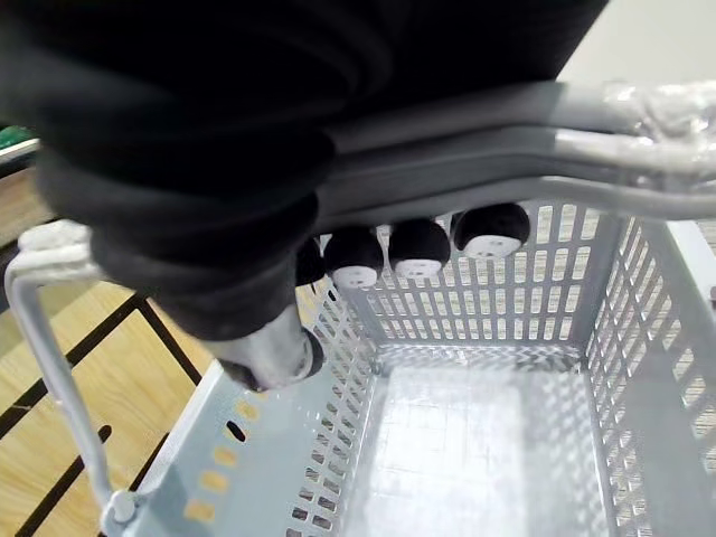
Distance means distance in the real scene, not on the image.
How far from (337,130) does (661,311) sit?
0.214m

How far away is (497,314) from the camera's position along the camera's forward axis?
0.331 meters

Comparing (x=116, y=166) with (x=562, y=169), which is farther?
(x=562, y=169)

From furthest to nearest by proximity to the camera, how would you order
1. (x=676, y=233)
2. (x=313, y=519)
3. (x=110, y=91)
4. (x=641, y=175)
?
(x=313, y=519) → (x=676, y=233) → (x=641, y=175) → (x=110, y=91)

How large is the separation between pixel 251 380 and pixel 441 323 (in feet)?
0.976

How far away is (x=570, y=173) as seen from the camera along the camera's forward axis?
0.226 feet

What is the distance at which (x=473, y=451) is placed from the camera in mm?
318

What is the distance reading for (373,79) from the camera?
5.9cm

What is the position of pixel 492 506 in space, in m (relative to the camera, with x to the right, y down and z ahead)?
(0.123, 0.193, 0.289)

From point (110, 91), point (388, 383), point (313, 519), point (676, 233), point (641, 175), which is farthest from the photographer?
point (388, 383)

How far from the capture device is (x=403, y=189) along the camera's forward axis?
7.9 centimetres

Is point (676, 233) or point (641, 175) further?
point (676, 233)

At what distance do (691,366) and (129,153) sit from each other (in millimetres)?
230

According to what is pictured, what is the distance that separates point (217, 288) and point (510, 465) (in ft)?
1.102

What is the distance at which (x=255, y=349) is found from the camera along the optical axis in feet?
0.257

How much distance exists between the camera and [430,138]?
0.230ft

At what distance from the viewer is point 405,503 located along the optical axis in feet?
1.014

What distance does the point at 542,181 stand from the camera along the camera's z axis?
0.235 ft

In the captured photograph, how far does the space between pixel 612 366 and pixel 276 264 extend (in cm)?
29.8

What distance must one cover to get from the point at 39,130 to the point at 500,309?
0.338 m

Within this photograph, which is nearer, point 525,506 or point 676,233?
point 676,233

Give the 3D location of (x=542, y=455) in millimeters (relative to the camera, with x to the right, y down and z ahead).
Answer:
(170, 155, 299)

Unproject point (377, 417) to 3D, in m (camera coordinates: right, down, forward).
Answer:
(0.030, 0.146, 0.362)
